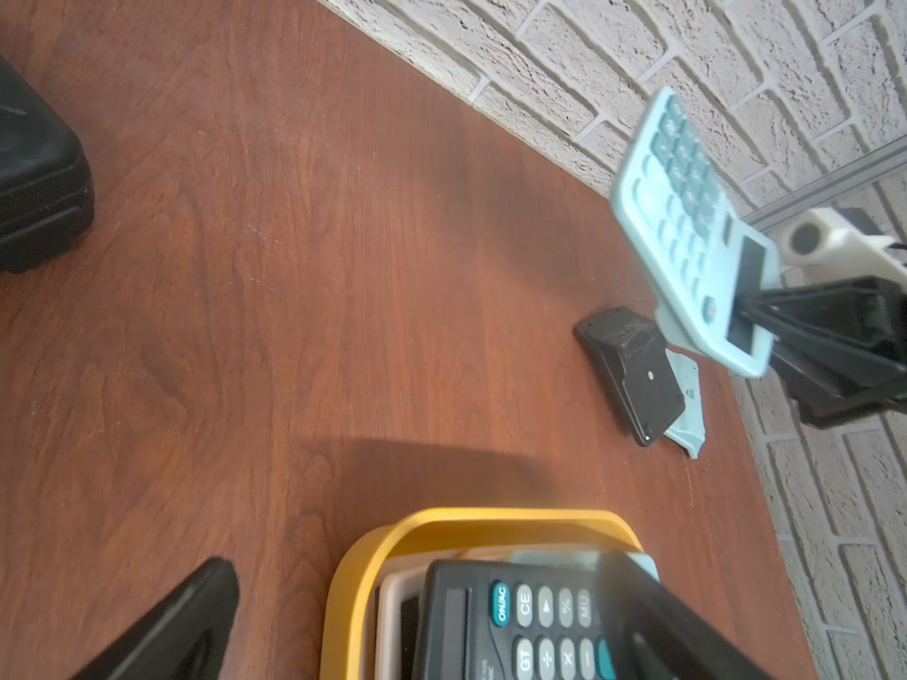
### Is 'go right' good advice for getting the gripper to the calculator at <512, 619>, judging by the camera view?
yes

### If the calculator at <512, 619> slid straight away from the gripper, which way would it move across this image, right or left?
right

